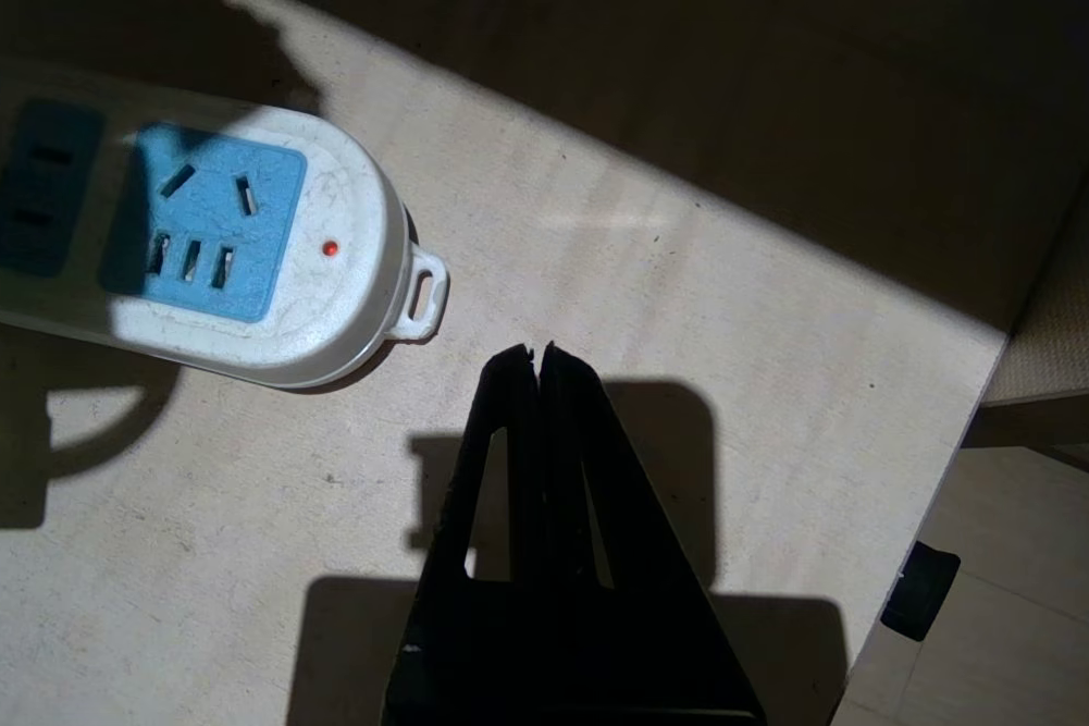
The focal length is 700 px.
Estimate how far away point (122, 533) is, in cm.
16.2
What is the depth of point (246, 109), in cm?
13.6
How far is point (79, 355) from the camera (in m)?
0.163
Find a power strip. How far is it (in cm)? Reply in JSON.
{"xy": [169, 224], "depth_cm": 13.3}
